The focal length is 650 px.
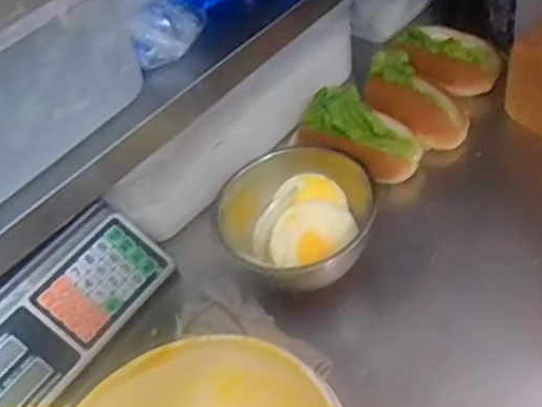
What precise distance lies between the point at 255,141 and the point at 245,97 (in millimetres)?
56

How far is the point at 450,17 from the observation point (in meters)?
0.959

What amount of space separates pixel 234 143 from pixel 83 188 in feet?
0.607

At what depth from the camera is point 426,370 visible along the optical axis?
0.740 metres

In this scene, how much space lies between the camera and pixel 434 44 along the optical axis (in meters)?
0.851

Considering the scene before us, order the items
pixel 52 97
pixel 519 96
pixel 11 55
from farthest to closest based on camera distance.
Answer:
pixel 519 96 > pixel 52 97 > pixel 11 55

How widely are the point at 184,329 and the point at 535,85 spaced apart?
0.486m

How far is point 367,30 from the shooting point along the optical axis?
0.964m

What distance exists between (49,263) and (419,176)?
44.1 cm

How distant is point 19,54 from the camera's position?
557 millimetres

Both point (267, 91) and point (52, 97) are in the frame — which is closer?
point (52, 97)

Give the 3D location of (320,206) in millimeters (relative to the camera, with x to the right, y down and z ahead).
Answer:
(55, 3, 713)

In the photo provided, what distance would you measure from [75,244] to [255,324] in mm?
218

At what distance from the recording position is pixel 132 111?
2.304 feet

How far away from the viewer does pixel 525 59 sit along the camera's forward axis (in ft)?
2.403

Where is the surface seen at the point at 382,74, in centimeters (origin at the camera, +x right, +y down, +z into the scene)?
(15.0, -17.2, 85.2)

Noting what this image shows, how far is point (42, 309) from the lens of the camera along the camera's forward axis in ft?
2.356

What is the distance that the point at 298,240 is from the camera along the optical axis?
69.9 centimetres

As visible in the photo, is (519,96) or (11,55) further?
(519,96)

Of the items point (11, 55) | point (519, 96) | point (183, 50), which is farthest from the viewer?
point (519, 96)

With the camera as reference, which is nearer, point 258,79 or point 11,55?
point 11,55

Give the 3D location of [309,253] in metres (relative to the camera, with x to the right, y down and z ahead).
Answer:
(0.041, 0.052, 0.689)

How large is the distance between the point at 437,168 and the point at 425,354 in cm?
23.2
